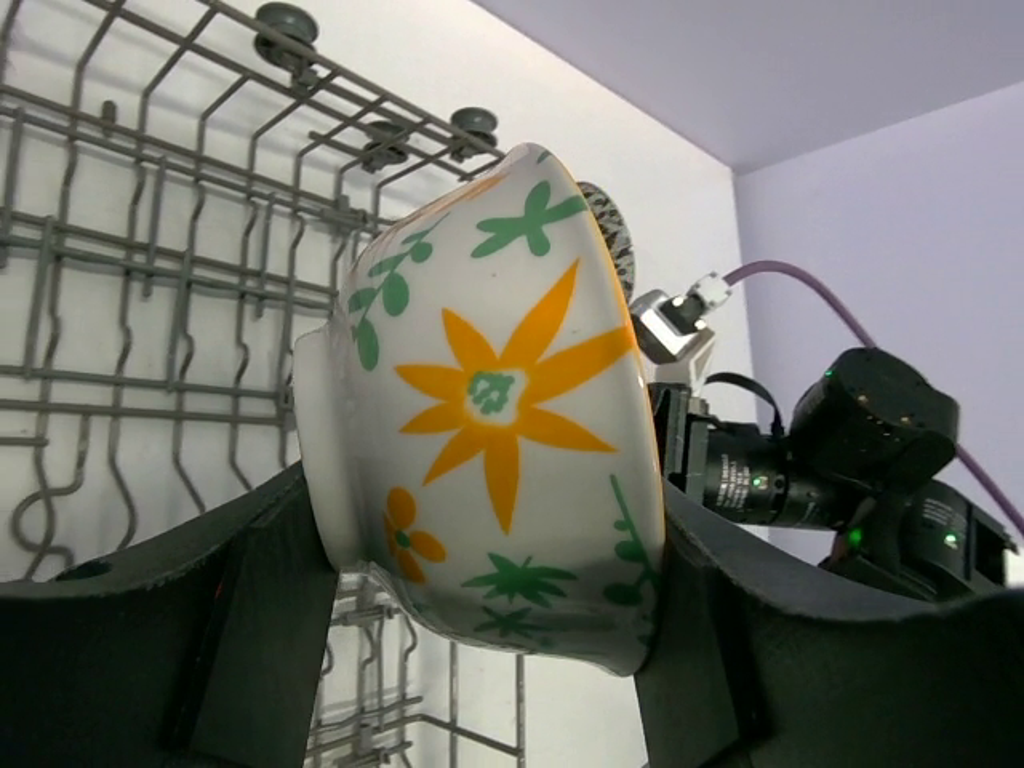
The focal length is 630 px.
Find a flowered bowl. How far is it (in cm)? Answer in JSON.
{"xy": [474, 415], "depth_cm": 9.6}
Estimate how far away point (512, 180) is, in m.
0.108
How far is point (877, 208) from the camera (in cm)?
82.9
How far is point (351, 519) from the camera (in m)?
0.114
